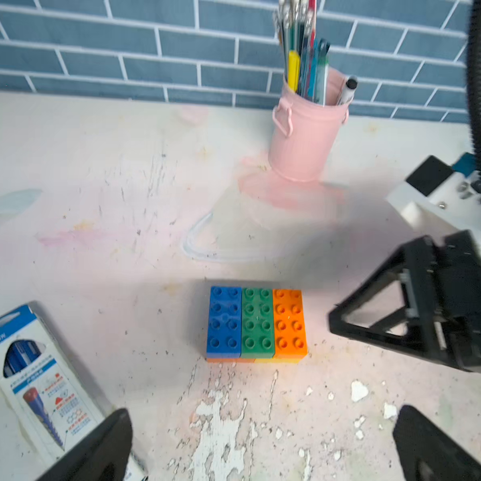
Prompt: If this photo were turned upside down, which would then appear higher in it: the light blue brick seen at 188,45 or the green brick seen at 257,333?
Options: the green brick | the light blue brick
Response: the green brick

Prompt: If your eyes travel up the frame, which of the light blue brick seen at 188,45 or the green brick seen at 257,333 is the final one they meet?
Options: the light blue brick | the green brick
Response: the light blue brick

